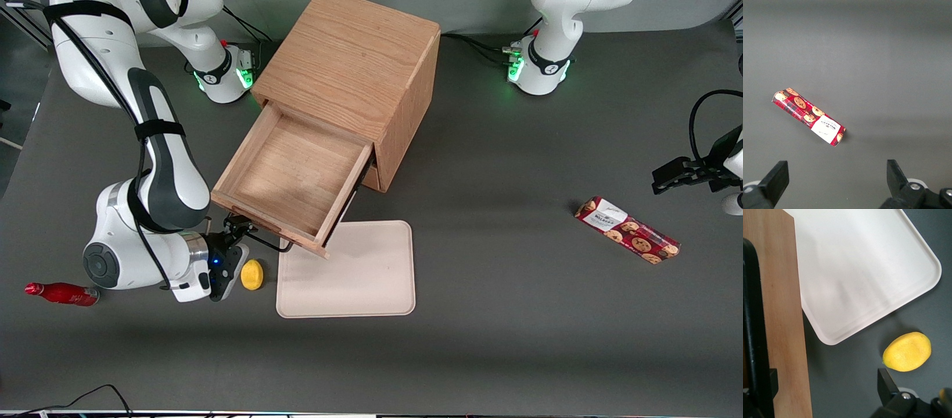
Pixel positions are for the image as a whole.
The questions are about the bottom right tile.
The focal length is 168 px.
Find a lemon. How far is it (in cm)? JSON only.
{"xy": [908, 351], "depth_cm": 27.3}
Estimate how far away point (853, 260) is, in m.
0.335
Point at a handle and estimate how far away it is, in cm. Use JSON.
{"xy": [749, 318], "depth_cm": 10.2}
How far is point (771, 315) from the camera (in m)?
0.170
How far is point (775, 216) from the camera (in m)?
0.192
